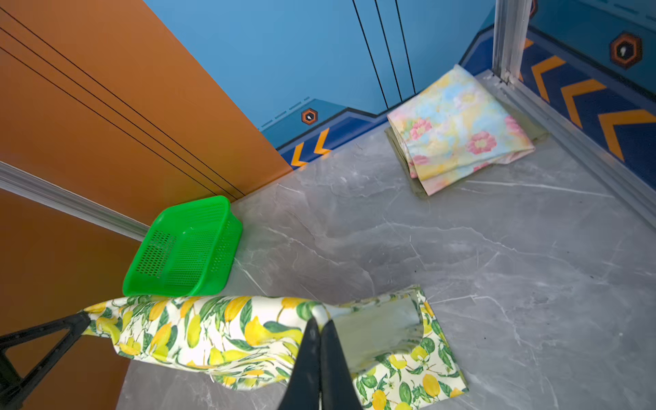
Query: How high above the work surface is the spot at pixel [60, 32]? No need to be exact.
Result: Its height is 20 inches.
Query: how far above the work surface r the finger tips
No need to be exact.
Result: The tips are 13 inches up.
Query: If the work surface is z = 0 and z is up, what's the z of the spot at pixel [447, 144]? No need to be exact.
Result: It's 2 inches up.
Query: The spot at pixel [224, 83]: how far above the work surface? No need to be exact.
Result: Its height is 11 inches.
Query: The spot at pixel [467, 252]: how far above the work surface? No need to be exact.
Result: It's 0 inches up.
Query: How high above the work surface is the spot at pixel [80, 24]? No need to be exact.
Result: Its height is 19 inches.
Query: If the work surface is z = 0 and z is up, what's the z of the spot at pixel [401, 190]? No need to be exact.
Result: It's 0 inches up.
